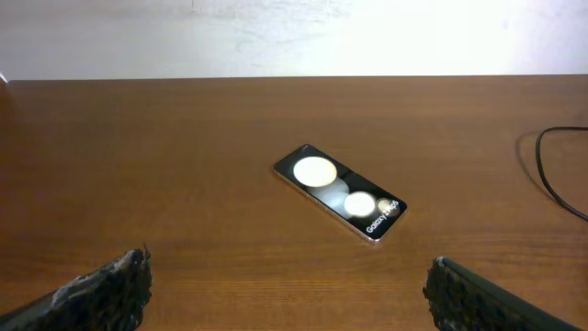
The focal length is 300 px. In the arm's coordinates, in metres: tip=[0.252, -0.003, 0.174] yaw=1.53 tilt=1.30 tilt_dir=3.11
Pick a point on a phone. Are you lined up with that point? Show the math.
Phone: at (368, 210)
Spot straight below the gripper: below the picture
Error right in the picture ≈ 0.082 m
Error up in the picture ≈ 0.176 m
Picture right, in the arm's axes = (cos(yaw), sin(yaw)) = (cos(1.53), sin(1.53)) = (0.041, 0.999)
Picture up, in the arm's axes = (-sin(yaw), cos(yaw)) = (-0.999, 0.041)
Move = error right * picture right + error up * picture up = 0.082 * (0.041, 0.999) + 0.176 * (-0.999, 0.041) = (-0.172, 0.089) m
New position = tip + move = (0.252, -0.003) + (-0.172, 0.089) = (0.080, 0.086) m
Length of the move = sqrt((-0.172)^2 + 0.089^2) = 0.194 m
Lined up (within 0.02 m)? 0.194 >= 0.02, so no
